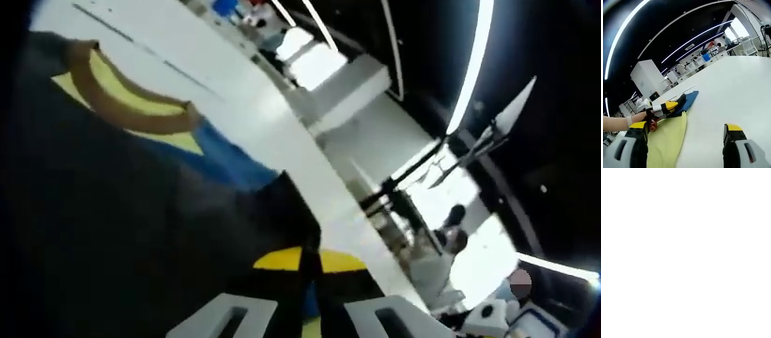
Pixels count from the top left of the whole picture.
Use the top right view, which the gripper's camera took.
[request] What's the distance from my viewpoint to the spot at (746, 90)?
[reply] Close to 5.6 in.
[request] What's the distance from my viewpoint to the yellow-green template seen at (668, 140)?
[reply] Close to 5.8 in.
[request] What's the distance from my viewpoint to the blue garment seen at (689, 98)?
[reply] Close to 13.1 in.
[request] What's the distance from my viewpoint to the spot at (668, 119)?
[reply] Close to 10.3 in.
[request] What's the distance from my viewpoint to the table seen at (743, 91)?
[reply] Close to 5.9 in.
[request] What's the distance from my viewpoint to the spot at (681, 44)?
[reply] Close to 159.1 in.
